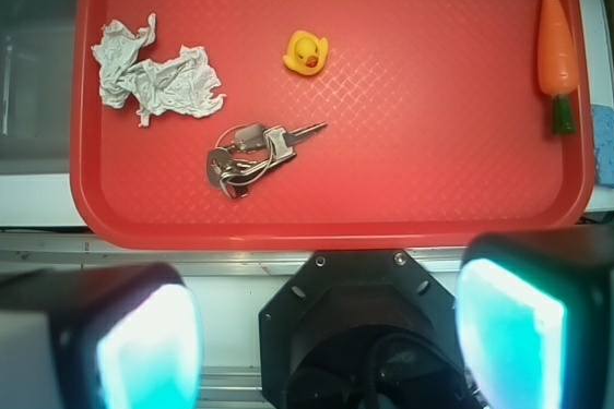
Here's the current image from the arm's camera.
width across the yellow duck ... 3 cm
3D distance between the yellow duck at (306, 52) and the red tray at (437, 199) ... 15 cm
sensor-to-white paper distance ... 26 cm
